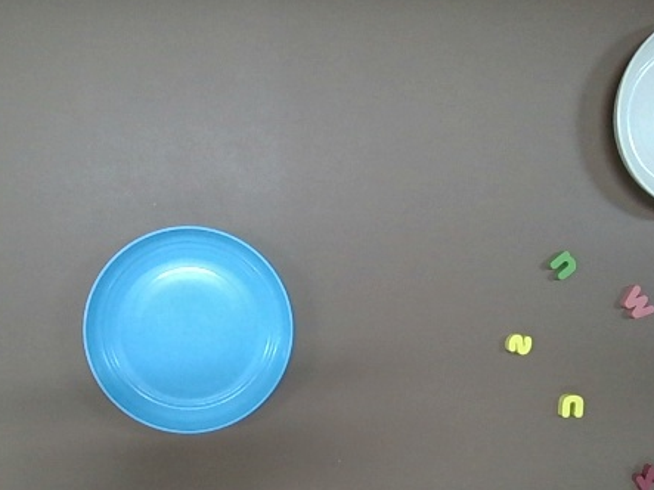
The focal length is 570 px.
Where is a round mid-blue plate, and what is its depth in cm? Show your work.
Pixel: (188, 331)
Edge pixels: (83, 329), (293, 329)
Apparent span = 293 − 83 = 210 px
Real span ≈ 19.7 cm
Depth = focal length × real span / apparent span = 570 × 19.7 / 210 = 53.5 cm
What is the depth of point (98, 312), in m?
0.540
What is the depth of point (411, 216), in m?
0.570
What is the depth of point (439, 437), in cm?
59.5
